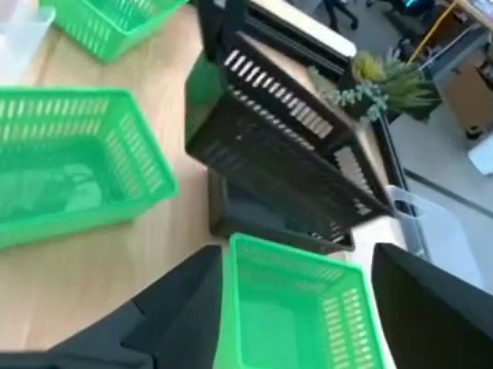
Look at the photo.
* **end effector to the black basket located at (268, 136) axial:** 15 cm
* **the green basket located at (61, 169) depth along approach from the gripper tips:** 26 cm
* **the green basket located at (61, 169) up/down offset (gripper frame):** down by 6 cm
